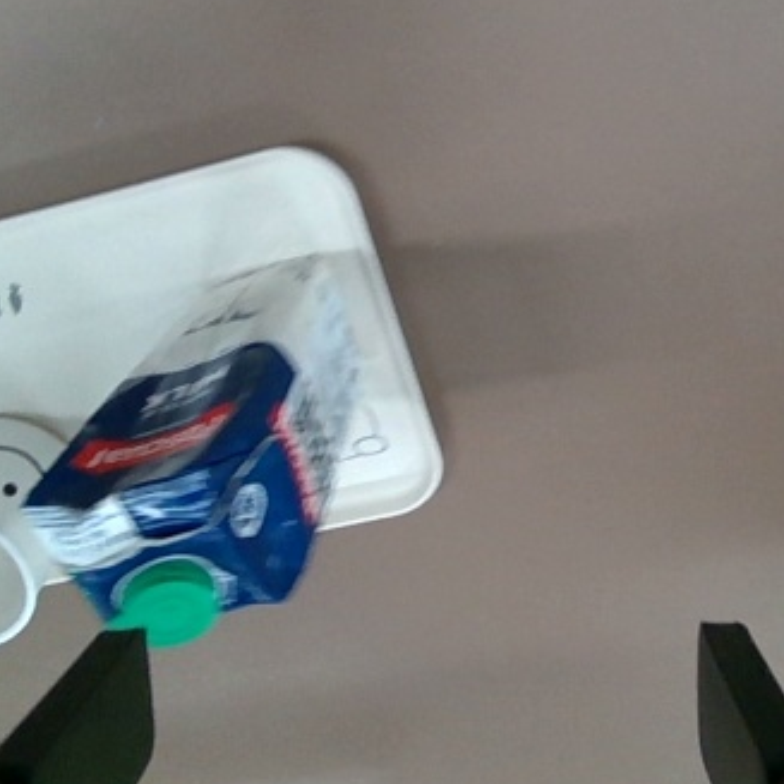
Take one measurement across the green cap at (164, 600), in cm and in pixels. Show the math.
True size ≈ 3.0 cm
Opposite edges: (127, 583), (212, 622)
Size in pixels = √((212 − 127)² + (622 − 583)²) = 94 px
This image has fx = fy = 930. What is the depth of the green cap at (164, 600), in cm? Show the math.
Distance = focal length × true size ÷ size in pixels = 930 × 3.0 ÷ 94 = 29.7 cm
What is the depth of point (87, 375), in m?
0.502
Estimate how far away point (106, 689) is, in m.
0.132
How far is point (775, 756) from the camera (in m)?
0.113
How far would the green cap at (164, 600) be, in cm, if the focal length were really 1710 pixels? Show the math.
Distance = focal length × true size ÷ size in pixels = 1710 × 3.0 ÷ 94 = 54.6 cm
